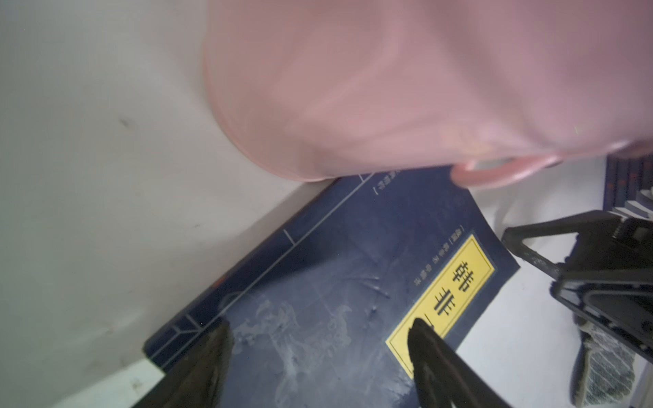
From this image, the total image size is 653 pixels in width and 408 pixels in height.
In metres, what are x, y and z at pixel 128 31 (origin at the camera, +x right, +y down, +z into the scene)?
(-0.075, -0.061, 0.084)

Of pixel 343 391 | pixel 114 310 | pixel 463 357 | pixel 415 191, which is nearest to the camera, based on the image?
pixel 114 310

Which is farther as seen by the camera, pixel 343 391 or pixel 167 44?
pixel 343 391

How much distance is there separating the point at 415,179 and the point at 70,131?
0.16 m

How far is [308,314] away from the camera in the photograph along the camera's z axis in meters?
0.12

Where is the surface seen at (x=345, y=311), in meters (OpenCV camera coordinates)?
(0.010, 0.054, 0.124)

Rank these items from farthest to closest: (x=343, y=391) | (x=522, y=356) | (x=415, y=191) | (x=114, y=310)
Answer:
(x=522, y=356)
(x=415, y=191)
(x=343, y=391)
(x=114, y=310)

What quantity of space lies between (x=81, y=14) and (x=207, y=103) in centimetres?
4.5

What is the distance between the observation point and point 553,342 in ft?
0.92

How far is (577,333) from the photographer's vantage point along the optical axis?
318mm

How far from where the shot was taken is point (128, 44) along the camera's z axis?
8.5 centimetres

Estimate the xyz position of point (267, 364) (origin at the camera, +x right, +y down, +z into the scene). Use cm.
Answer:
(-2.7, 6.9, 10.6)

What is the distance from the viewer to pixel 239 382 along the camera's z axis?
3.96 inches

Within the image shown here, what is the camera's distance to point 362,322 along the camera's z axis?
0.13 metres

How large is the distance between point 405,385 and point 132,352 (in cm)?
14.0

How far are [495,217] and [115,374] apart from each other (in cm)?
26.9

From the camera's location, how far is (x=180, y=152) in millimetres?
94

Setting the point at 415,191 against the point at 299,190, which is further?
the point at 415,191

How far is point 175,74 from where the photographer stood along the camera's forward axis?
0.09 meters

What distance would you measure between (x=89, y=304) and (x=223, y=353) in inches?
2.01

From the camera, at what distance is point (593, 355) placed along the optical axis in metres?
0.32

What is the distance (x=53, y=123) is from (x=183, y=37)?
0.177 ft

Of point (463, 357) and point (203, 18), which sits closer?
point (203, 18)
